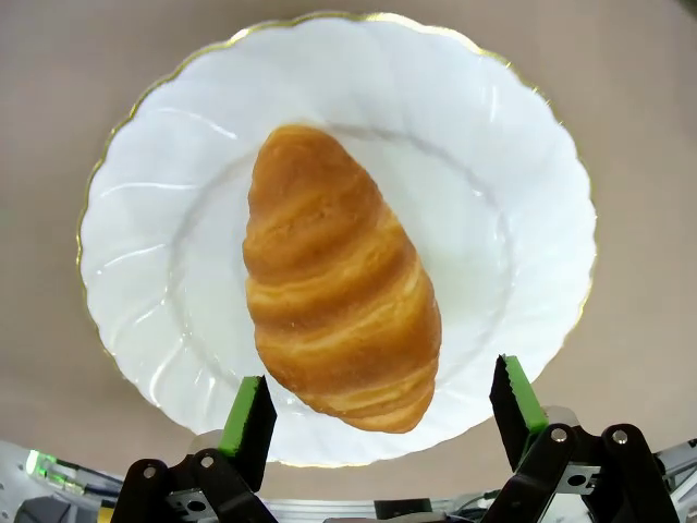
[request] i need the depth for pixel x=99, y=76
[reply] 10.9 centimetres
[request] i need the depth for pixel x=80, y=198
[reply] 13.2 centimetres
[request] i need the depth for pixel x=647, y=77
[reply] 12.3 centimetres
[request] i need the depth for pixel x=392, y=150
[reply] 12.9 centimetres
[request] i need the depth for pixel x=576, y=400
[reply] 23.6 centimetres
[request] i need the depth for pixel x=248, y=123
[reply] 11.7 centimetres
